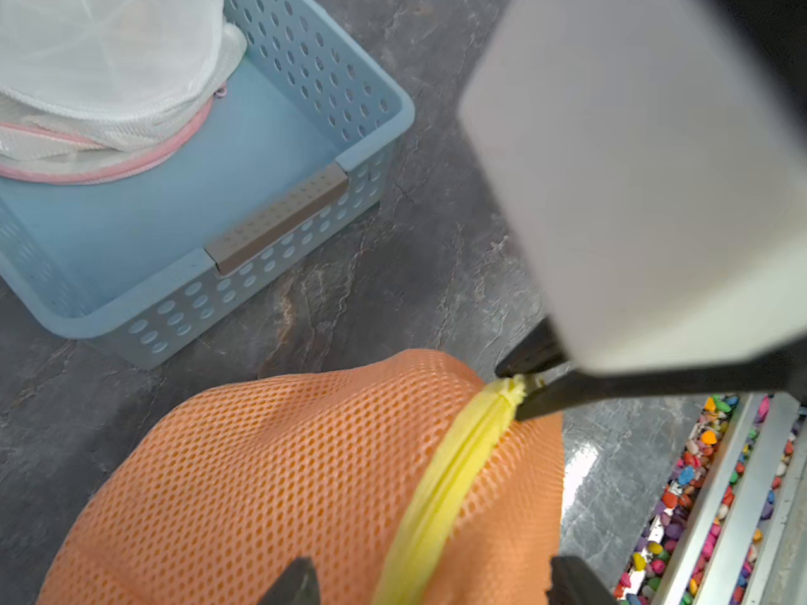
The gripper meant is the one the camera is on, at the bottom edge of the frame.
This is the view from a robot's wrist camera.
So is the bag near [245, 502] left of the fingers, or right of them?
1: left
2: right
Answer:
1
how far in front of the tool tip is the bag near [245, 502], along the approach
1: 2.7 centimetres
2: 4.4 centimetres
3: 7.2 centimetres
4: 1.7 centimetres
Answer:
1
